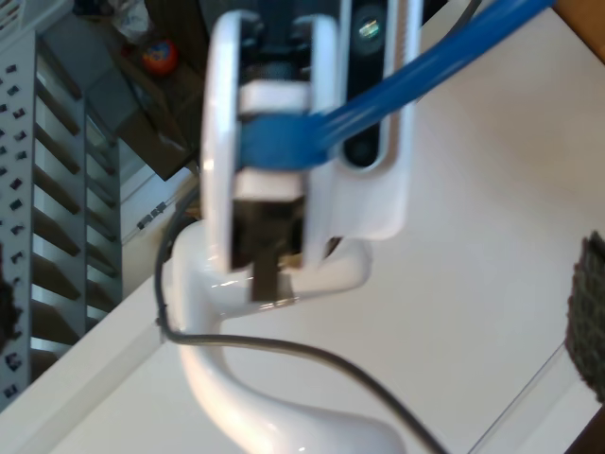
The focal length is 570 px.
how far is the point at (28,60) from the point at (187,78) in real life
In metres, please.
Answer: 0.77
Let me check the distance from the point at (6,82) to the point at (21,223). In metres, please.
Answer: 0.67
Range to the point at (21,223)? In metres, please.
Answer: 2.56
